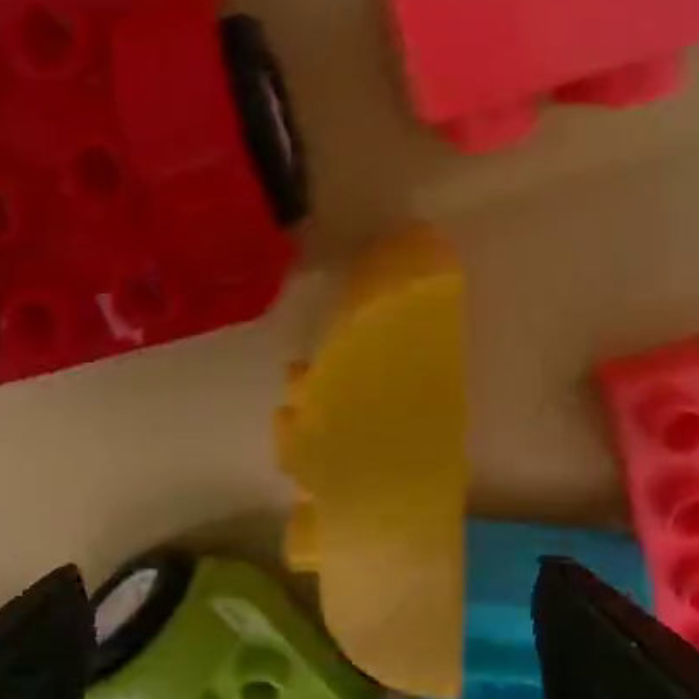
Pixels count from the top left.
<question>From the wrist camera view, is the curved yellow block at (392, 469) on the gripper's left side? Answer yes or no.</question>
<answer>no</answer>
